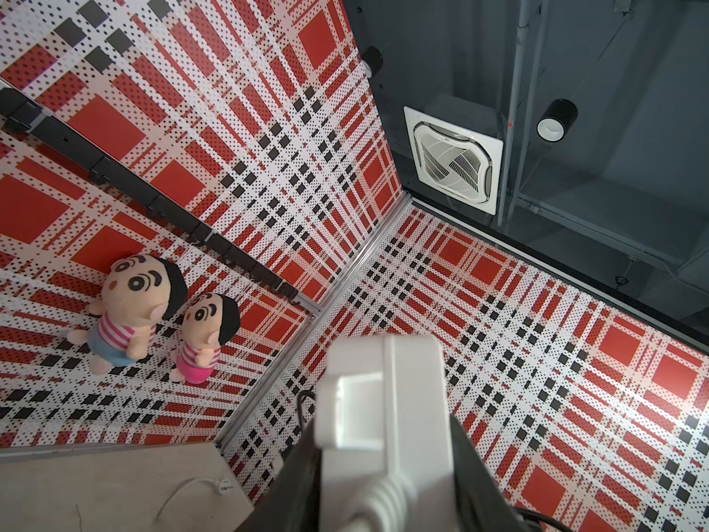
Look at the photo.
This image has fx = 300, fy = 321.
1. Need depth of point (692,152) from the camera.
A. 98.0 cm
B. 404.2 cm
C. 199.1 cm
C
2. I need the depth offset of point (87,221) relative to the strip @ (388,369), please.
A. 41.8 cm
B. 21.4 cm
A
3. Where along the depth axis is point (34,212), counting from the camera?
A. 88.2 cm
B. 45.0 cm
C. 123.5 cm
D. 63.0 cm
B
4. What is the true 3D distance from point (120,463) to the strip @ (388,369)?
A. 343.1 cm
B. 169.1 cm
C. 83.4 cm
C
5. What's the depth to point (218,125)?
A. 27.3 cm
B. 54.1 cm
B
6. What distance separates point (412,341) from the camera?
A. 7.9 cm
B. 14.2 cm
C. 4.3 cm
A
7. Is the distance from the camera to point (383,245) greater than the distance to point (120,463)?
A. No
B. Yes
B
